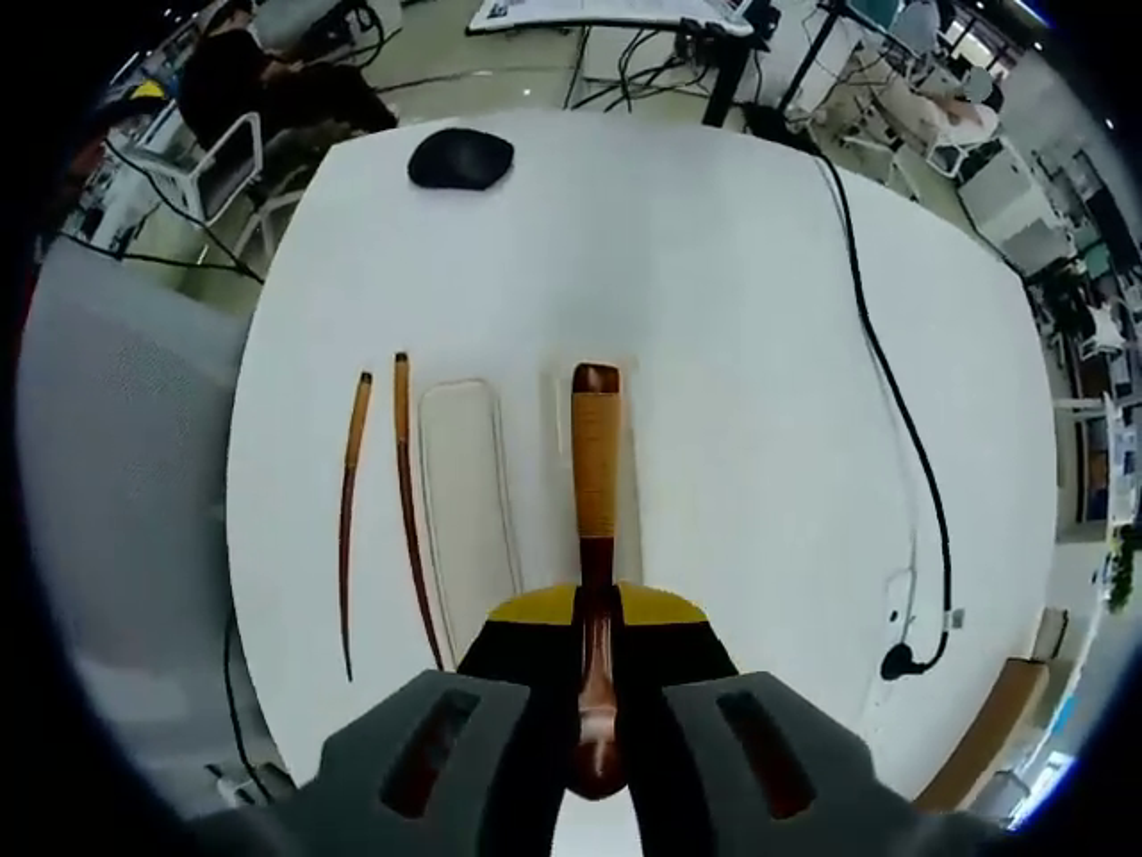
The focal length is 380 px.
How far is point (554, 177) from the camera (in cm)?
27.1
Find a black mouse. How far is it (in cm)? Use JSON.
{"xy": [457, 159], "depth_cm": 24.8}
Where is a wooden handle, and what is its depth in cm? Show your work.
Position in the image: (596, 400)
Edge pixels: (595, 365), (595, 538)
Size in the image = 538 − 365 = 173 px
True size ≈ 5.7 cm
Distance from the camera = focal length × true size / size in the image = 380 × 5.7 / 173 = 12.5 cm
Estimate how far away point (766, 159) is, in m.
0.293
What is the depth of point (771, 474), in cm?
23.3
